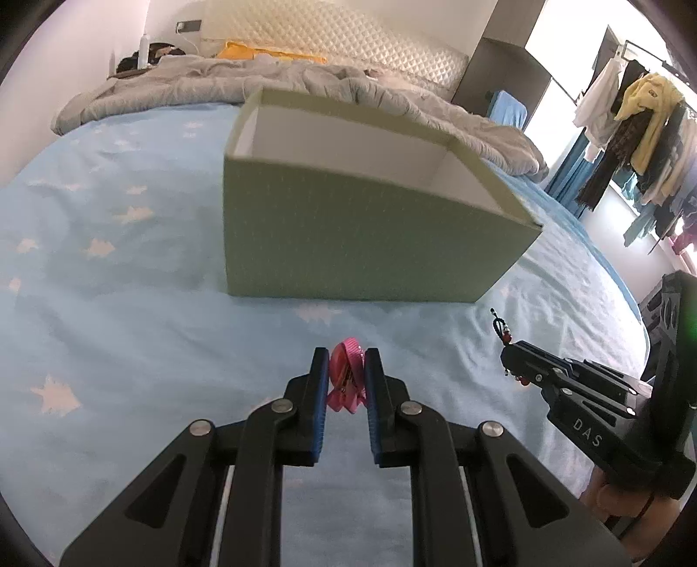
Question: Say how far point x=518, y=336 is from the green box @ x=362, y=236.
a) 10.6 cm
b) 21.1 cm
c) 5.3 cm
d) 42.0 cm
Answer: b)

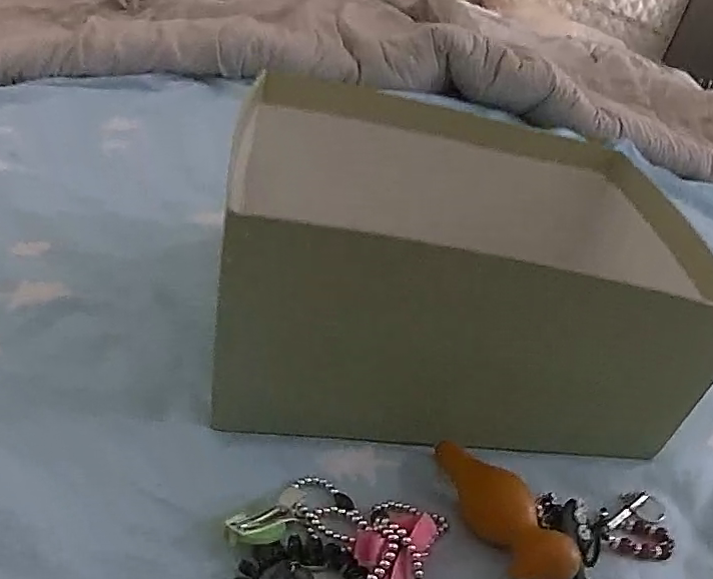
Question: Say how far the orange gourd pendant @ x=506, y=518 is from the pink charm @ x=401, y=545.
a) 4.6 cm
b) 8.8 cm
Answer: a)

